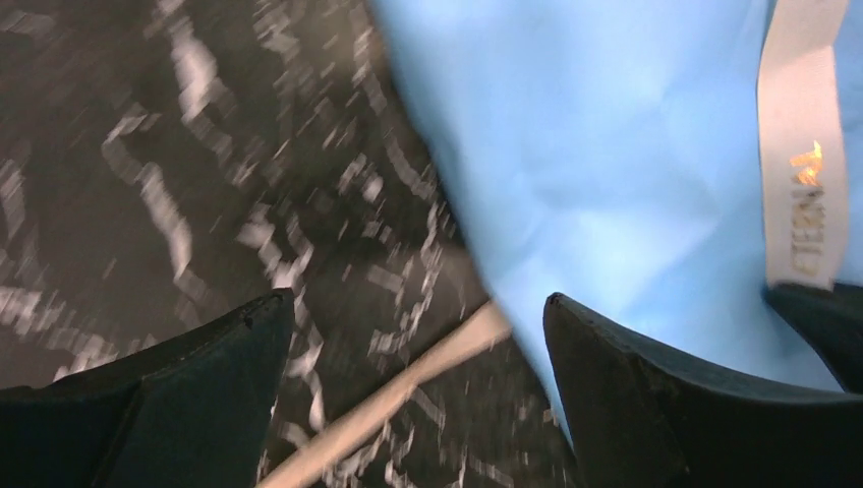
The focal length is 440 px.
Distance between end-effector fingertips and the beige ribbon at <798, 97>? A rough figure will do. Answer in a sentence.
Right now, the beige ribbon at <798, 97> is 15 cm from the gripper tips.
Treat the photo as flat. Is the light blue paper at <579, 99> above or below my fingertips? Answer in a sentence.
In the photo, the light blue paper at <579, 99> is above the fingertips.
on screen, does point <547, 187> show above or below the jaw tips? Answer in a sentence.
In the 2D image, point <547, 187> is above the jaw tips.
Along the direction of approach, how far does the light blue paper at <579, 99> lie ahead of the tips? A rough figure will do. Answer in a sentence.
The approach depth from the fingertips to the light blue paper is about 4 cm.
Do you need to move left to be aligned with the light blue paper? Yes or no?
no
